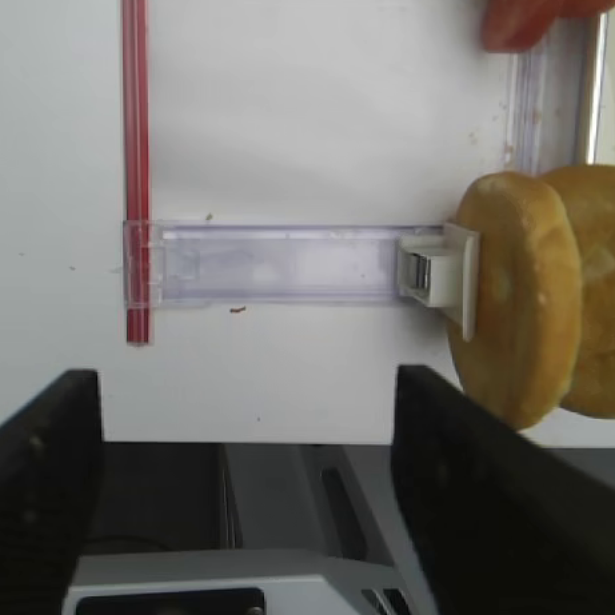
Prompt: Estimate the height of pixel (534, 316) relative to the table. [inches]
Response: 3.7

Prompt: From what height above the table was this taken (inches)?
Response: 11.3

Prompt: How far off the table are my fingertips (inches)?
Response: 6.8

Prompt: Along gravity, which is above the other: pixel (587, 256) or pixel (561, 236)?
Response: pixel (561, 236)

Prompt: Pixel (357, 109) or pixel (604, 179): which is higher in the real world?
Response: pixel (604, 179)

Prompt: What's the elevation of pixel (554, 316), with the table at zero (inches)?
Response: 3.8

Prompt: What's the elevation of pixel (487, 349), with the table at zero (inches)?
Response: 2.4

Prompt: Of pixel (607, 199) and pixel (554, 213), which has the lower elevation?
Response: pixel (607, 199)

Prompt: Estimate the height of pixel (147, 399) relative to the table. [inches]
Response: 0.0

